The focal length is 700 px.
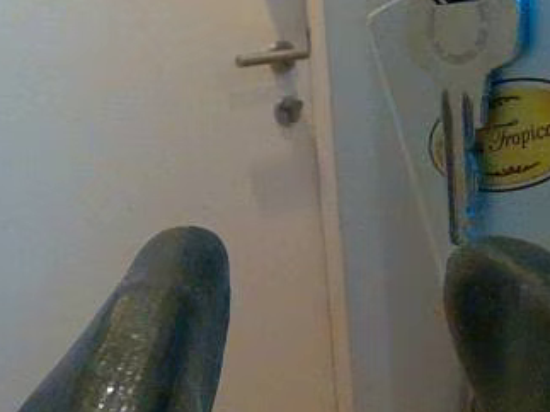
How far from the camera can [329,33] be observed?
38.99 inches

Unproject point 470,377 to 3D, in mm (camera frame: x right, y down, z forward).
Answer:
(27, 24, 95)

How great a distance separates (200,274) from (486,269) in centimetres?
3.7

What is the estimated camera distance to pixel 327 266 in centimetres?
102.4

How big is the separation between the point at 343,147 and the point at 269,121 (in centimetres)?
13.3

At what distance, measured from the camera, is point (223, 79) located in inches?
35.78

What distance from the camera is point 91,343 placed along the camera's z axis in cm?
6.9

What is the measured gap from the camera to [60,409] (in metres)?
0.06

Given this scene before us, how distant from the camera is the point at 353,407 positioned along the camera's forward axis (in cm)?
107.4

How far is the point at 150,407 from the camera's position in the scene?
6.2 centimetres

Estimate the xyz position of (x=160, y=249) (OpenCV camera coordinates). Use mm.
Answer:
(-15, 6, 89)

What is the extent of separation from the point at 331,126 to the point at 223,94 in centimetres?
17.7

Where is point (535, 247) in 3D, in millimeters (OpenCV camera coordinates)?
(35, 6, 91)

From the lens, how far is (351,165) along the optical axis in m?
1.04

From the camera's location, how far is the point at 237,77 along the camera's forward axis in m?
0.92
